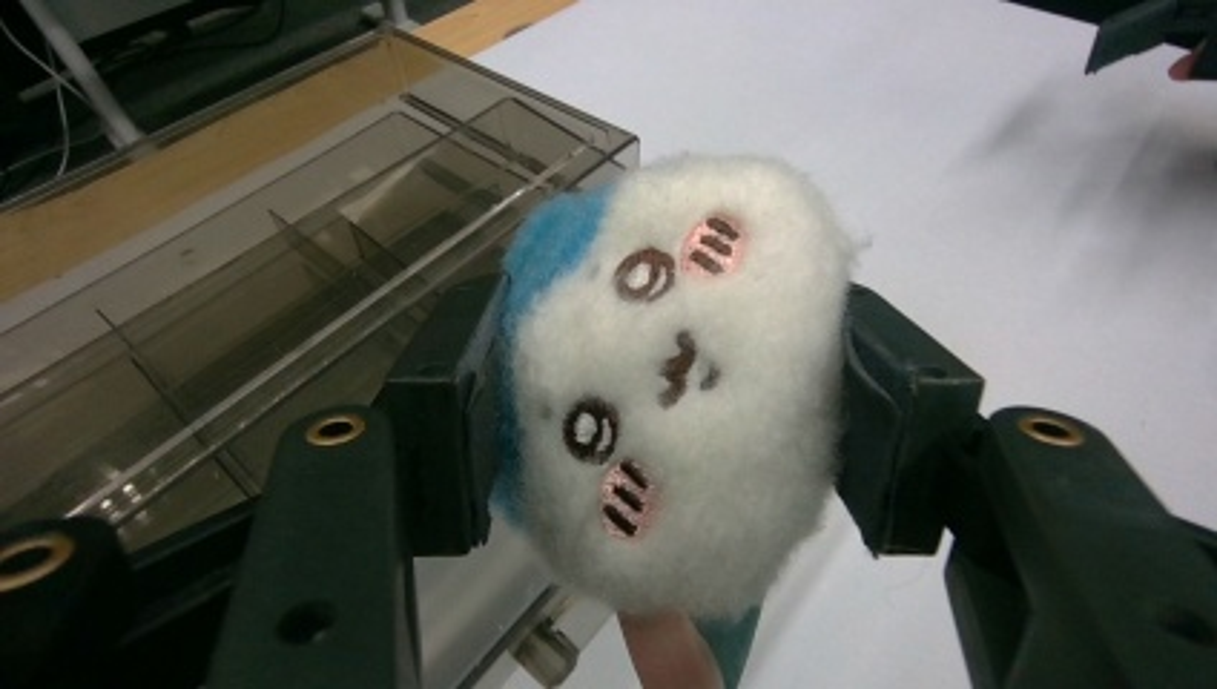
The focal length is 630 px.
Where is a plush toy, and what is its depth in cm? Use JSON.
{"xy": [678, 268], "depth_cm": 9.1}
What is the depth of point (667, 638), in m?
0.090
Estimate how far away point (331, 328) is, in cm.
15.8
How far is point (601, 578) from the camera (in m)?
0.091
